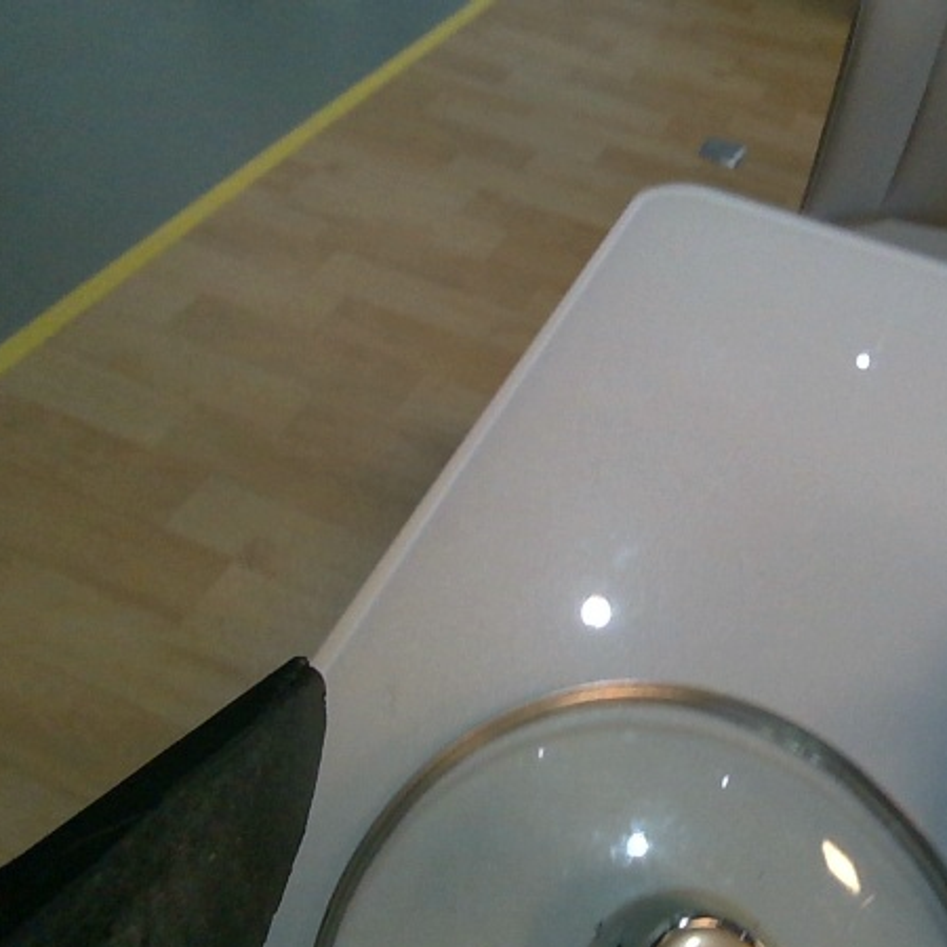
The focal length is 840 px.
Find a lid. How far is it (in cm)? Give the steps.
Location: (621, 840)
Endpoints: (360, 847), (927, 847)
Apparent size = 927 − 360 = 567 px
Real size ≈ 21.3 cm
Distance from the camera = focal length × real size / apparent size = 840 × 21.3 / 567 = 31.6 cm
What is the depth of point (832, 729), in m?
0.362
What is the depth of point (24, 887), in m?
0.063
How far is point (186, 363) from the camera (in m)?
1.555
